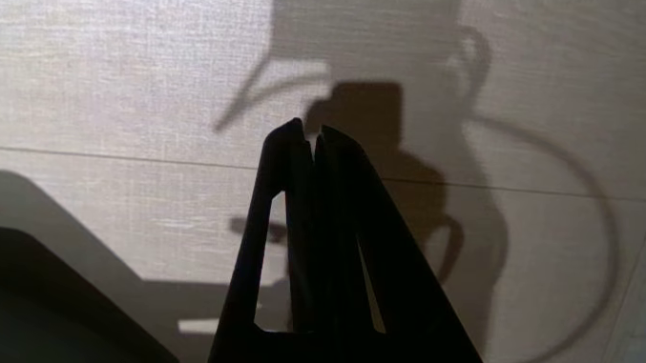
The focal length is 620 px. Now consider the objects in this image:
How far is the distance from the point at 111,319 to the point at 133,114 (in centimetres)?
19.2

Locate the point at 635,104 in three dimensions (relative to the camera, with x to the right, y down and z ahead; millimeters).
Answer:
(233, -59, 486)

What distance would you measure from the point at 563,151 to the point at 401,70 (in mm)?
146

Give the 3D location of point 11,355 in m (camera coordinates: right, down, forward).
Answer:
(-0.185, 0.104, 0.354)

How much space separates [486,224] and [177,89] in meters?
0.27

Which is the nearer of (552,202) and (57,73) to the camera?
(57,73)

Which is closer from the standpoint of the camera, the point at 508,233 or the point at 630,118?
the point at 630,118

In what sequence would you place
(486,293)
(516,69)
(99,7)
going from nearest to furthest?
(99,7), (516,69), (486,293)

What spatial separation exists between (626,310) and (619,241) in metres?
0.07

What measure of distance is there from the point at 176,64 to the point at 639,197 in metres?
0.38

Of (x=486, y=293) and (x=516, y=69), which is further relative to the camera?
(x=486, y=293)

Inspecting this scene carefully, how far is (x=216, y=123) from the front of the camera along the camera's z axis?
471mm

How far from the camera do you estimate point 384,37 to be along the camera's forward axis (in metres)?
0.45

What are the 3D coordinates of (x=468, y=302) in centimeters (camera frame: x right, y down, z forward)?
(12.3, 10.4, 54.8)

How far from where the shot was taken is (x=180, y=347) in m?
0.55

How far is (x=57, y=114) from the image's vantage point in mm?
459

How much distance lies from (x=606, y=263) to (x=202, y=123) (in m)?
0.35

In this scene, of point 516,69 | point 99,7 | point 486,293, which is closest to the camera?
point 99,7

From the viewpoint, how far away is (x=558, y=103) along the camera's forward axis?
18.97 inches

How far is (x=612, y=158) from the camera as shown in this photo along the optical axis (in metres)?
0.50

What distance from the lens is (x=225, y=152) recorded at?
0.48 meters

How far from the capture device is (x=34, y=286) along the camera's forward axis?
51.7 centimetres

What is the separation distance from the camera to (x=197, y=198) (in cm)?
49.5
